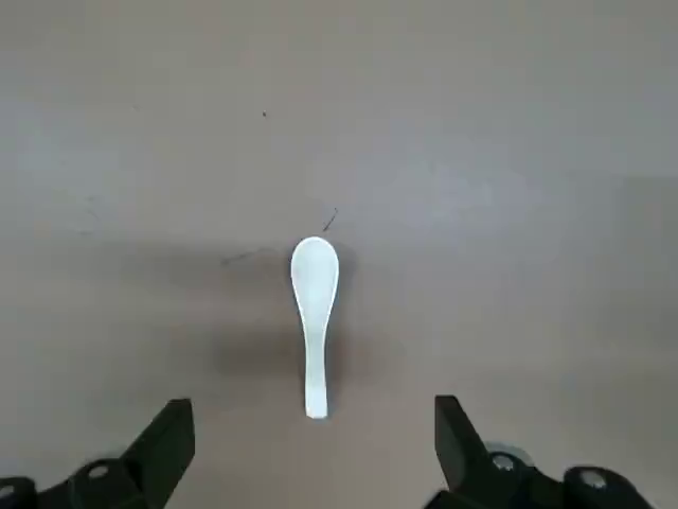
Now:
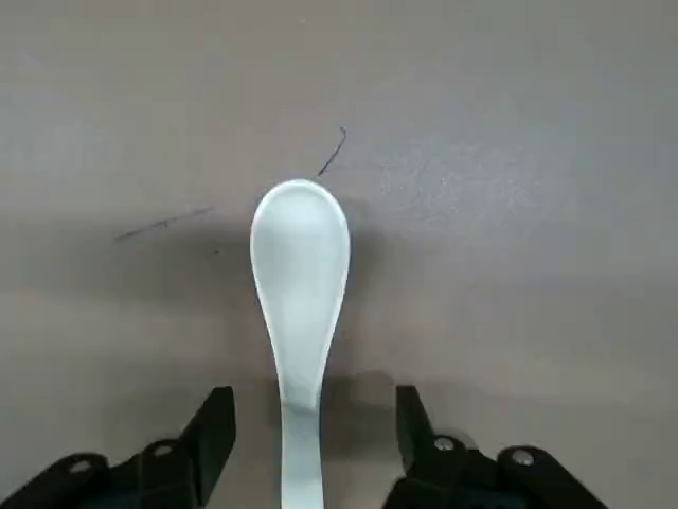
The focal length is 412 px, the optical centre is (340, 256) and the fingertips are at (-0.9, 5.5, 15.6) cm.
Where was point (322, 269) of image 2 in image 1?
[325, 278]
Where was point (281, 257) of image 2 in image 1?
[305, 272]
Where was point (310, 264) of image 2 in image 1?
[319, 276]
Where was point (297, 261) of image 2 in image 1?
[313, 274]
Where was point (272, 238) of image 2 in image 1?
[300, 263]
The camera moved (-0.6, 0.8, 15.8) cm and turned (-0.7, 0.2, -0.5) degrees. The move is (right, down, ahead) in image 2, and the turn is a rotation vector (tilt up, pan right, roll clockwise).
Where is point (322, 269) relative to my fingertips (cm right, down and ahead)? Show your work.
Same point in image 1: (325, 278)
Lens distortion: small
Without the rotation = (325, 278) rotated by (0.7, -0.2, 0.5) degrees = (323, 273)
Shift in y = 273 − 269 = 4 px, too small to triangulate
Depth by eye ≈ 14.6 cm
Right of the camera = (x − centre x) × depth ÷ focal length = (322 − 340) × 14.6 ÷ 412 = -0.6 cm
Down from the camera = (y − centre y) × depth ÷ focal length = (269 − 256) × 14.6 ÷ 412 = 0.5 cm
From the fingertips = (right, down, depth) − fingertips = (-0.6, 0.5, 14.6) − (-0.9, 5.5, 15.6) = (0.3, -5.0, -1.0) cm
If I closed now, would that point be between the fingertips? no
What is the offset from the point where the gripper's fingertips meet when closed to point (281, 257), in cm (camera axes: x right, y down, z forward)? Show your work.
Same point in image 1: (305, 272)
Lens distortion: small
Without the rotation = (305, 272) rotated by (0.7, -0.2, 0.5) degrees = (303, 267)
Shift in x = 303 − 281 = 22 px
Pixels from centre = 303 − 340 = -37 px
Depth = (focal length × move right − pixels from centre × move ahead) ÷ shift = (412 × (-0.6) − (-37) × 15.8) ÷ 22 = (-247.2 − (-584.6)) ÷ 22 = 337.4 ÷ 22 = 15.3 cm
Right of the camera = (x − centre x) × depth ÷ focal length = (281 − 340) × 15.3 ÷ 412 = -2.2 cm
Down from the camera = (y − centre y) × depth ÷ focal length = (257 − 256) × 15.3 ÷ 412 = 0.0 cm
From the fingertips = (right, down, depth) − fingertips = (-2.2, 0.0, 15.3) − (-0.9, 5.5, 15.6) = (-1.3, -5.5, -0.3) cm
If I closed now, would that point be between the fingertips? no
